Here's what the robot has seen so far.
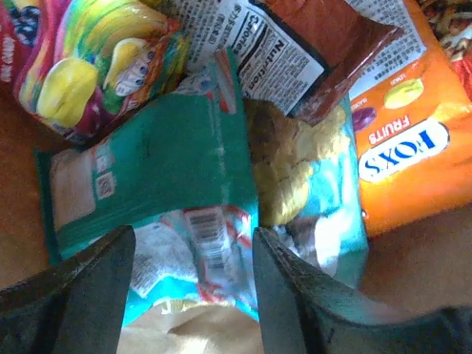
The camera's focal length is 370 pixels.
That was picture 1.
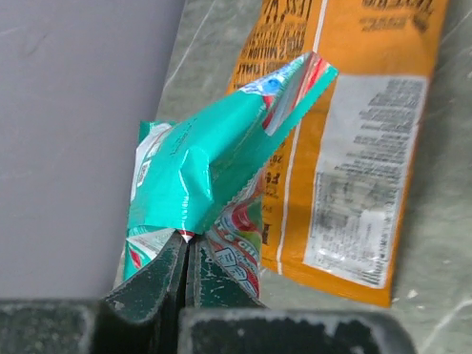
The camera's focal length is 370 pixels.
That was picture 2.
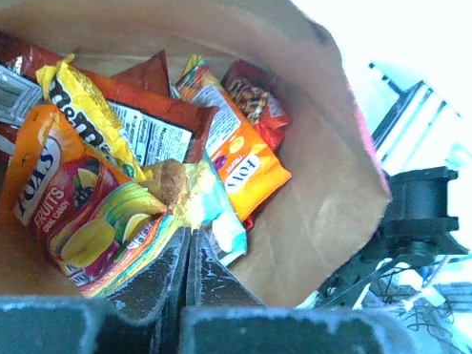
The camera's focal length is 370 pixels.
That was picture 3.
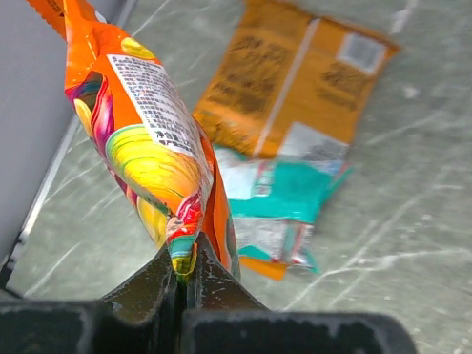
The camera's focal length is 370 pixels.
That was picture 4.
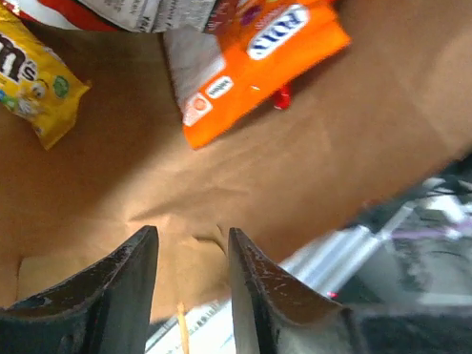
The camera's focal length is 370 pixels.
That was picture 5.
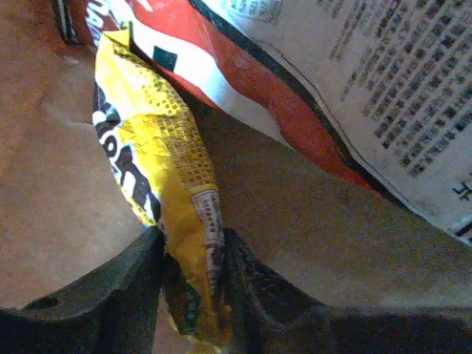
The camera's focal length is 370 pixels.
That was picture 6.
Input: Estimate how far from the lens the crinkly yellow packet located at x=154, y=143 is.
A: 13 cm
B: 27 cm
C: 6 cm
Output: A
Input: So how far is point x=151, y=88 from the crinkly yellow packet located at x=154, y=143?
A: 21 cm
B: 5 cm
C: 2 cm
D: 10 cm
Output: C
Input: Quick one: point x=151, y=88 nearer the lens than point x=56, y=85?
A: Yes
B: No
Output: A
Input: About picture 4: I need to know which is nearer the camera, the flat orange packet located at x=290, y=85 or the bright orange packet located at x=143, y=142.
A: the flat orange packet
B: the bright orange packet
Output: B
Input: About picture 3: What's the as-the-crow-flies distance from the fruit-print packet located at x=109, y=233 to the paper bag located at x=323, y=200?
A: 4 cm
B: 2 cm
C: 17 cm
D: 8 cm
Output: C
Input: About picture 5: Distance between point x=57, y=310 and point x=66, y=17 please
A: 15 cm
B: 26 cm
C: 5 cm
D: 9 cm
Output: B
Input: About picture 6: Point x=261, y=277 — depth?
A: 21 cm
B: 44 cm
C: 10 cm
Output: C
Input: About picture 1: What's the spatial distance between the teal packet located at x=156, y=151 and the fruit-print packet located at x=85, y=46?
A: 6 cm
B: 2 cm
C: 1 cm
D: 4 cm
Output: A
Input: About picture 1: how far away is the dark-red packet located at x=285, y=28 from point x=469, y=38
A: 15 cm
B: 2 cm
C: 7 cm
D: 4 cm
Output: C
